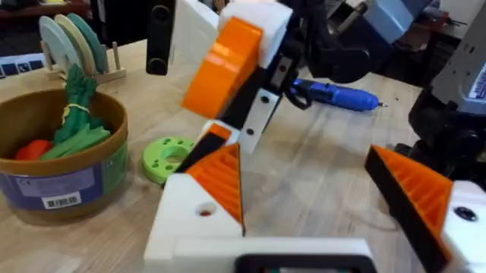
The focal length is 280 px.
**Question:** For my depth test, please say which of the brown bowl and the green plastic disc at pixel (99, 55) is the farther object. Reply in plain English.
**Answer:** Between the brown bowl and the green plastic disc at pixel (99, 55), the greater distance from the camera belongs to the green plastic disc.

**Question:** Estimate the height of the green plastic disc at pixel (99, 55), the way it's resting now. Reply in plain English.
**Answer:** The green plastic disc at pixel (99, 55) rises 11.7 centimeters from the table.

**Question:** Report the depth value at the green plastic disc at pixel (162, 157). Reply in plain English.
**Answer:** The range from the camera to the green plastic disc at pixel (162, 157) is 38.8 centimeters.

